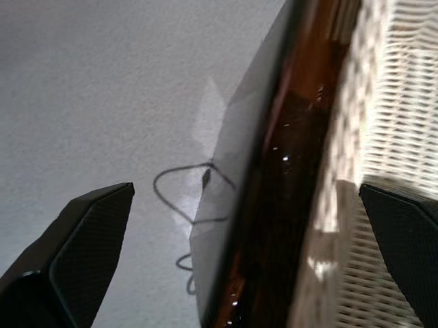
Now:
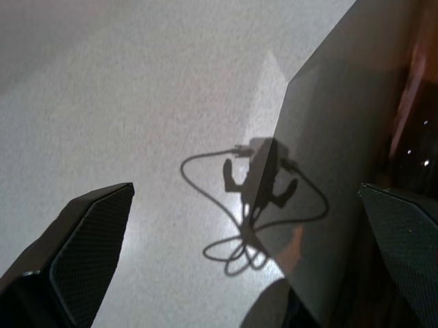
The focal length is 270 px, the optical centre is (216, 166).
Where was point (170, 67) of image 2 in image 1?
[116, 88]
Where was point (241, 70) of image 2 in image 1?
[185, 94]
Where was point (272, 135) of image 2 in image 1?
[211, 154]
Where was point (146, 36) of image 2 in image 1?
[94, 57]
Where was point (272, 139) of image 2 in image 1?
[214, 158]
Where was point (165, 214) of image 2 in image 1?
hidden
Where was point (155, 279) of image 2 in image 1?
hidden
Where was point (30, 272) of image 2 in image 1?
on the gripper
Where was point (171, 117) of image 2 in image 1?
[117, 136]
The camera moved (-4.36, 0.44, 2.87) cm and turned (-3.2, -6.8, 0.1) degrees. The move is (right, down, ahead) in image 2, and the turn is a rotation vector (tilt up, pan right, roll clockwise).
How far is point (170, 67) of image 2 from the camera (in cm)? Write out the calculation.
Match in image 1: (116, 88)
Lens distortion: small
With the camera's turn undone = (116, 88) rotated by (3.2, 6.8, -0.1) degrees = (150, 75)
Disparity in x = 150 - 170 = -20 px
Pixels from centre = 150 - 216 = -66 px
Depth = (focal length * move right - pixels from centre * move ahead) / disparity = (270 * (-4.36) - (-66) * 2.87) / (-20) = (-1177.2 - (-189.42)) / (-20) = -987.78 / (-20) = 49.4 cm
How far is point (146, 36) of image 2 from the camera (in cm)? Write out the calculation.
Match in image 1: (94, 57)
Lens distortion: small
With the camera's turn undone = (94, 57) rotated by (3.2, 6.8, -0.1) degrees = (128, 45)
Disparity in x = 128 - 146 = -18 px
Pixels from centre = 128 - 216 = -88 px
Depth = (focal length * move right - pixels from centre * move ahead) / disparity = (270 * (-4.36) - (-88) * 2.87) / (-18) = (-1177.2 - (-252.56)) / (-18) = -924.64 / (-18) = 51.4 cm
